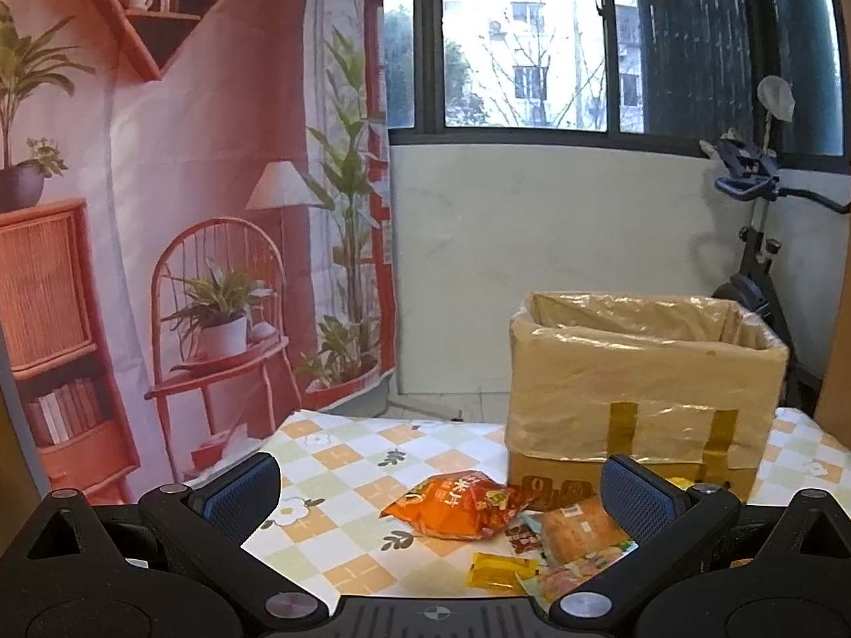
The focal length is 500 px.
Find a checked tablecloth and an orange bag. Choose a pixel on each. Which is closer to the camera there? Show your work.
Checked tablecloth: at (340, 469), depth: about 61.5 cm
Orange bag: at (456, 506), depth: about 42.5 cm
Compare the depths: 42.5 < 61.5
Closer: orange bag
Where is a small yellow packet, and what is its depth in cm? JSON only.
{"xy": [502, 570], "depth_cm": 40.2}
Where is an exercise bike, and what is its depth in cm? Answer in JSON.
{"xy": [754, 264], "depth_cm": 144.5}
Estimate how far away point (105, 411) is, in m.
0.848
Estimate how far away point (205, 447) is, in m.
1.085
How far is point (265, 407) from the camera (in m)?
1.246
